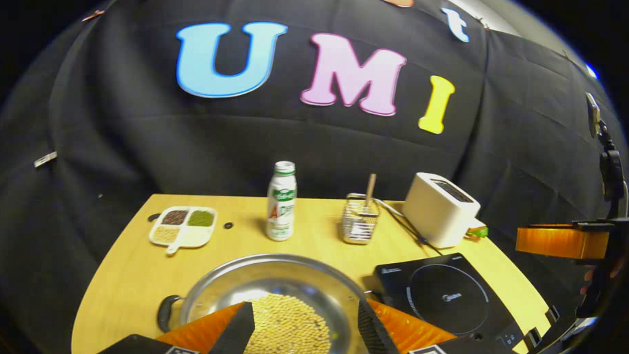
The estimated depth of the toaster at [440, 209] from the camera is five hundred twenty-two millimetres.
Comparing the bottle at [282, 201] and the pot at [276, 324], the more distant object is the bottle.
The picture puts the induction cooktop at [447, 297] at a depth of two hundred ninety-nine millimetres.
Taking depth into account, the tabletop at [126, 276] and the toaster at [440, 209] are seven hundred eighty-two millimetres apart.
